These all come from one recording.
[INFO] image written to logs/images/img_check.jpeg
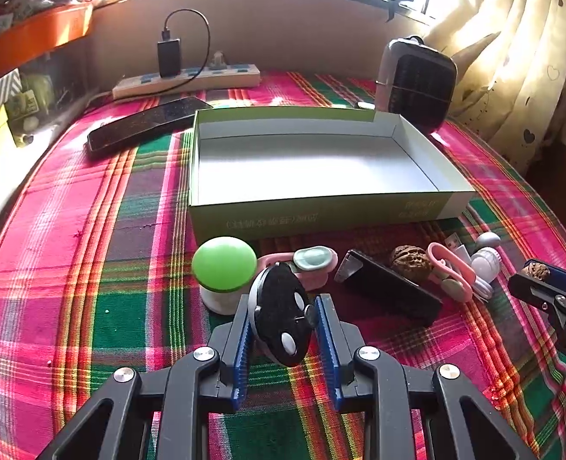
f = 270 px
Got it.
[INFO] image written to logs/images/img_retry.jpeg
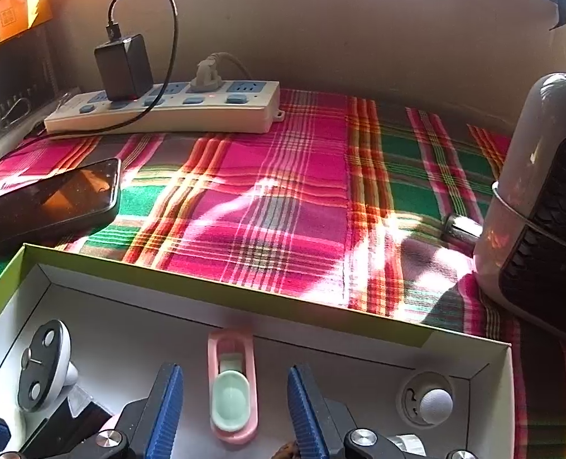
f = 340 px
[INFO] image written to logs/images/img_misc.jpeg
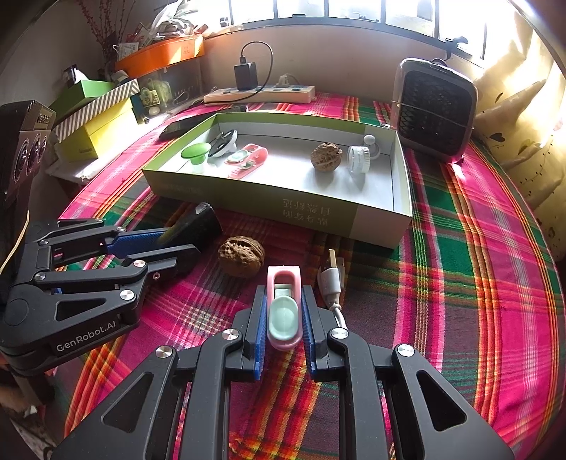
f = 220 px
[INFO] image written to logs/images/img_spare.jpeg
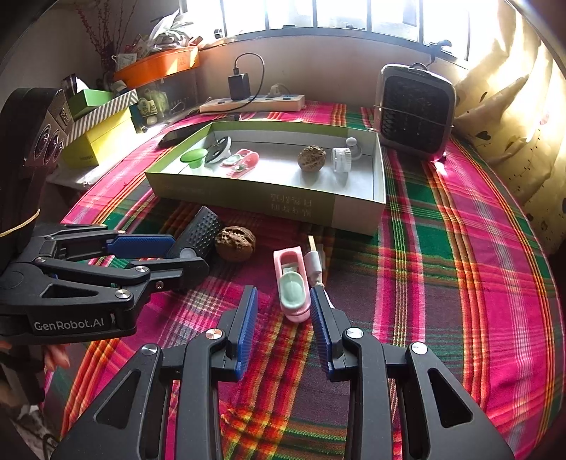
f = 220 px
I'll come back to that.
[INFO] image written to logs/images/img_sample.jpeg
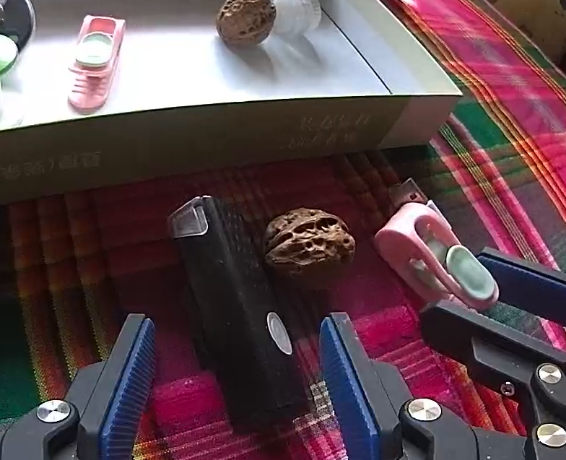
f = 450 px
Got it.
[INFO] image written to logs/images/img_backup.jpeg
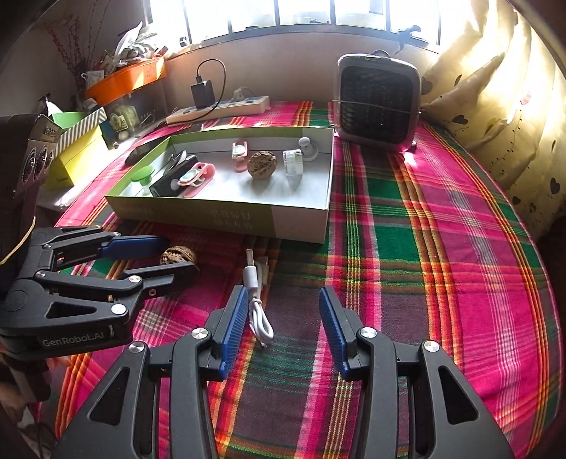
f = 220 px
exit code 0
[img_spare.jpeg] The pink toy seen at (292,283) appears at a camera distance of 12.1cm.
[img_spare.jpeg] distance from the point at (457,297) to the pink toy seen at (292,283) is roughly 13.2cm
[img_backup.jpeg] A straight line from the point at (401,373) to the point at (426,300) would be 8.4cm long.
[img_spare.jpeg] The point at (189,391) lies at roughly 4.8cm from the camera.
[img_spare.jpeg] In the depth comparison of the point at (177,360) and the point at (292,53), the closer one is the point at (177,360).
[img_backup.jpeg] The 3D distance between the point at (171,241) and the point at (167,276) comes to 7.0cm.
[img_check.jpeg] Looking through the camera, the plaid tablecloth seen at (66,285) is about 13.8cm away.
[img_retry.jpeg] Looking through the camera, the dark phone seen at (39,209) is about 20.8cm away.
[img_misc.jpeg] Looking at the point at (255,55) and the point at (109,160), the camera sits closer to the point at (109,160).
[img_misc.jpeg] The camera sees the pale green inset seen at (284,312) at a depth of 10.1cm.
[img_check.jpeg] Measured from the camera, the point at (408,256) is 15.5cm away.
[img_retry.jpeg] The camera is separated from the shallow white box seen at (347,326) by 12.8cm.
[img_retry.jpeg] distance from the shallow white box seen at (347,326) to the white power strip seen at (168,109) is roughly 25.5cm
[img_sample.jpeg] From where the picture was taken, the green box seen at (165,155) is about 14.4cm away.
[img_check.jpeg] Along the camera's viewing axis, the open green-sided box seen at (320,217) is 18.0cm out.
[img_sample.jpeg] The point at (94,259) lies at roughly 13.2cm from the camera.
